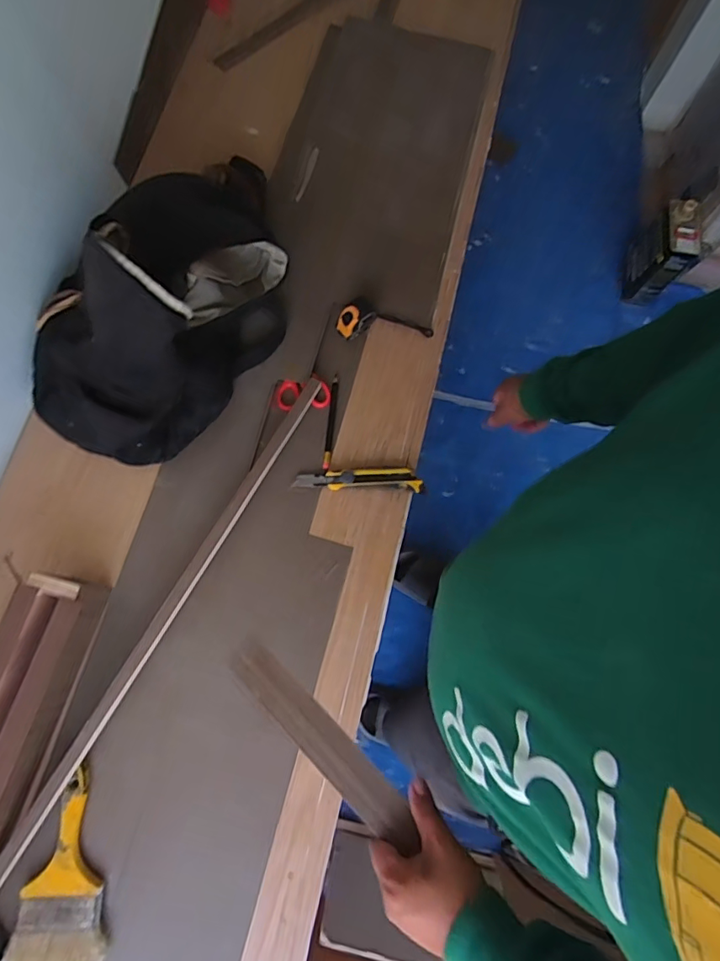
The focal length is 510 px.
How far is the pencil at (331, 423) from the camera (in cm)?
80.8
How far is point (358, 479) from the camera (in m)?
0.773
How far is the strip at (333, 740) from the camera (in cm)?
47.6
